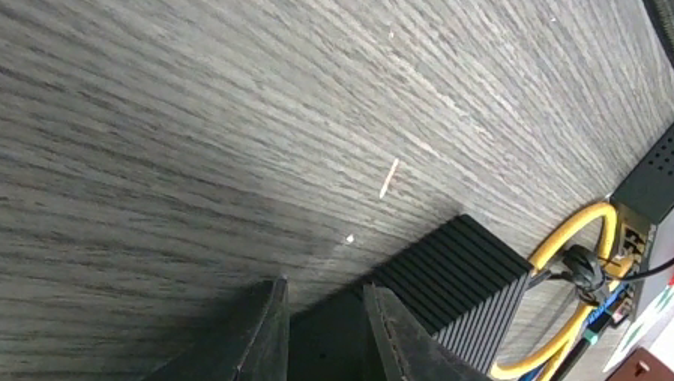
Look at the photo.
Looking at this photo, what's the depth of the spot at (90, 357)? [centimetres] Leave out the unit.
12.0
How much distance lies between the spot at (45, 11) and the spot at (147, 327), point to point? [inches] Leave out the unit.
2.7
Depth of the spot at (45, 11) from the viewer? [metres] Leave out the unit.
0.080
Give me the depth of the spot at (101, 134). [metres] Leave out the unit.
0.095
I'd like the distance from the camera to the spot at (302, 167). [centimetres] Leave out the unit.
13.3
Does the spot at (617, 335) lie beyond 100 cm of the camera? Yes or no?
no
